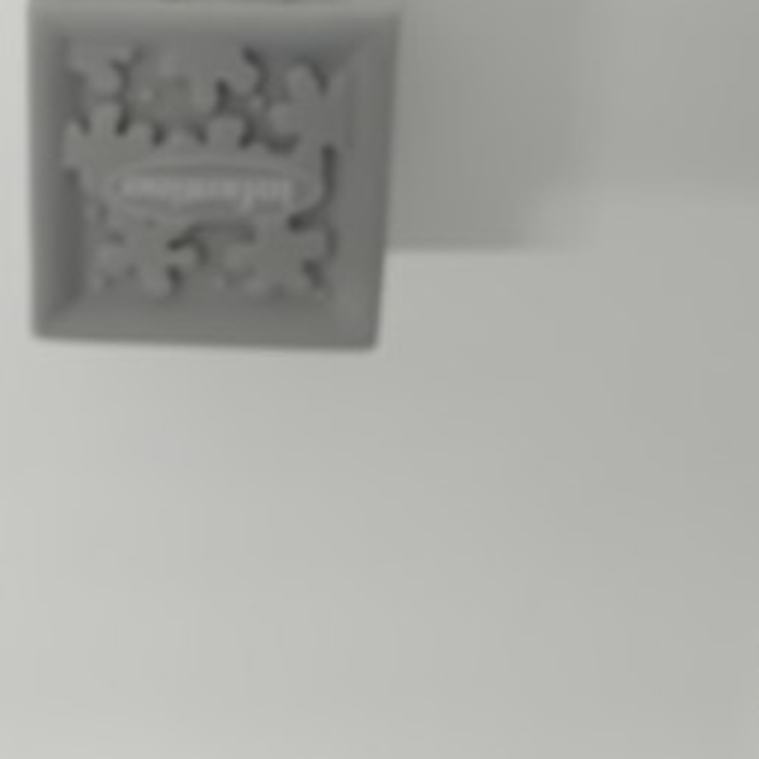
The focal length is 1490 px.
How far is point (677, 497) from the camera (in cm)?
29.6
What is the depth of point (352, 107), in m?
0.222
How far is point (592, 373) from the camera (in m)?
0.289
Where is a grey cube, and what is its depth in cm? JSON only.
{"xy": [211, 90], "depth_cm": 22.1}
